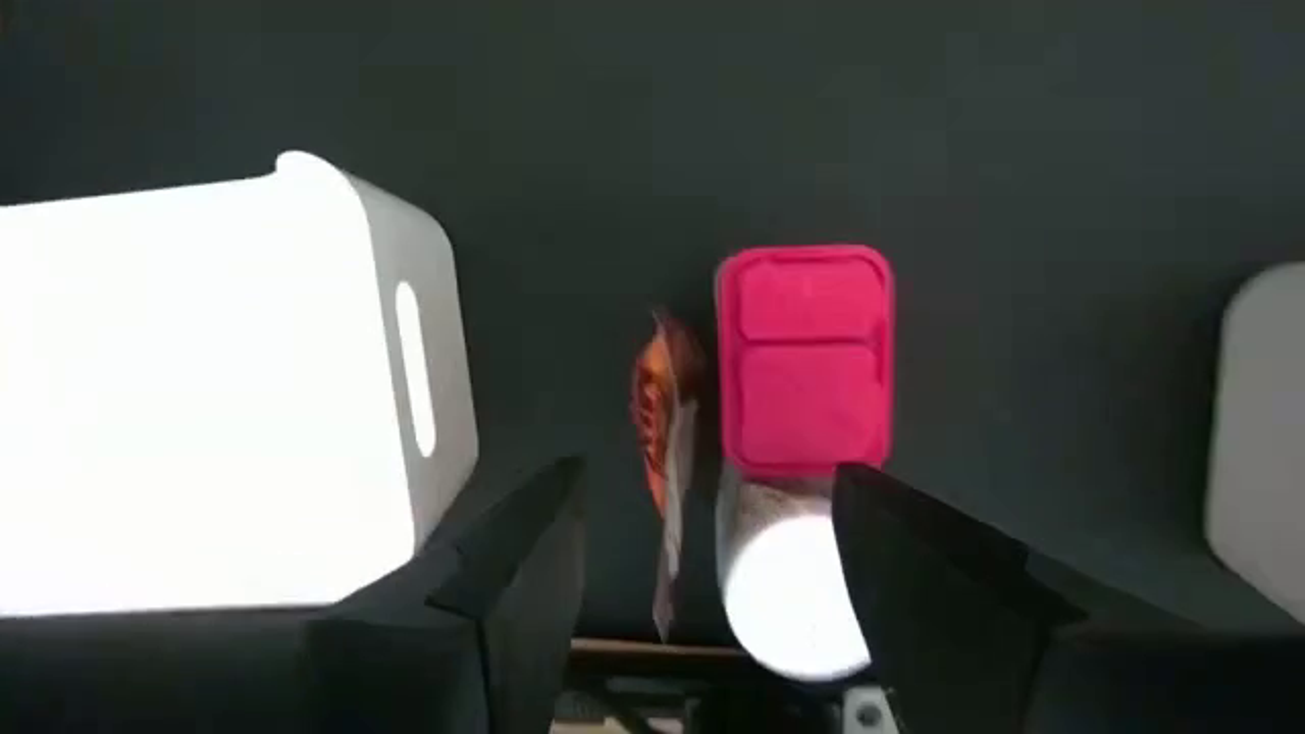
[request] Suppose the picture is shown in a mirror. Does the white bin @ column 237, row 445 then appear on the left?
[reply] no
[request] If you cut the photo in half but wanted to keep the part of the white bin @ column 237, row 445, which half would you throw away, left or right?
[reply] right
